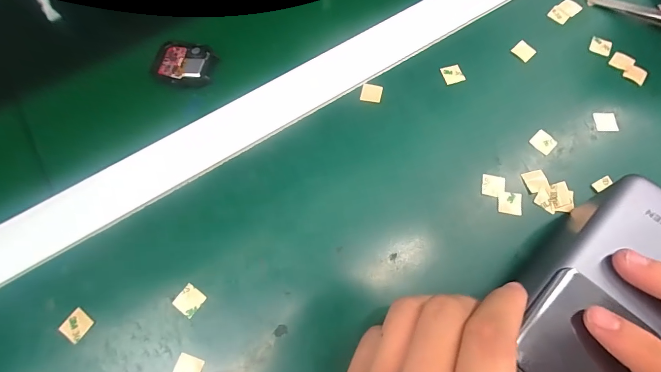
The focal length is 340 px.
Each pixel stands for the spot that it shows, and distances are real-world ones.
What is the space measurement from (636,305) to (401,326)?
0.352 feet

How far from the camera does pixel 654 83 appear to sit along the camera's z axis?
0.261 metres

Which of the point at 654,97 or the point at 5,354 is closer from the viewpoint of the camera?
the point at 5,354

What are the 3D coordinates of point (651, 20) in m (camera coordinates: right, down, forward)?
(0.262, -0.135, 0.275)

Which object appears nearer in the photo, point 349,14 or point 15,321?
point 15,321

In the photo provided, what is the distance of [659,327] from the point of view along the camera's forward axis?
14.9 centimetres

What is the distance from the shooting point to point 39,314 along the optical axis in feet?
0.654

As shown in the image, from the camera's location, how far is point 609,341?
0.139 m

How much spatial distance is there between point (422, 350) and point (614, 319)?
0.081 meters

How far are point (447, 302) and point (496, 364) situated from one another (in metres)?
0.029

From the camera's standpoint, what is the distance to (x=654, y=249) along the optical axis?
0.543ft

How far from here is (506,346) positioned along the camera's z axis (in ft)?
0.428

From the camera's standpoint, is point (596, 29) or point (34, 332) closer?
point (34, 332)

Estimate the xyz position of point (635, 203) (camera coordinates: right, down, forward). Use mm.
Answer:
(159, 9, 175)

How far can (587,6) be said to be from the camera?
11.23 inches

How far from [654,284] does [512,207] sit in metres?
0.085

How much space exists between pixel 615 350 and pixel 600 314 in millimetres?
14

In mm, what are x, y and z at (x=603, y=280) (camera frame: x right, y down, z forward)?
(130, 45, 160)

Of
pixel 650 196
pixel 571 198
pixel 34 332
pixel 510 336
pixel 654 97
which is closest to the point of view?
pixel 510 336

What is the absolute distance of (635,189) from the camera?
178 millimetres

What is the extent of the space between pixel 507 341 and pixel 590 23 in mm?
285

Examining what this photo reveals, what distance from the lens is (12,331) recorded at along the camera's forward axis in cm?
18.8

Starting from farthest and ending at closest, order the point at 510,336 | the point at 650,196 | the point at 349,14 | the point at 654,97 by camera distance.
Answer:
1. the point at 349,14
2. the point at 654,97
3. the point at 650,196
4. the point at 510,336
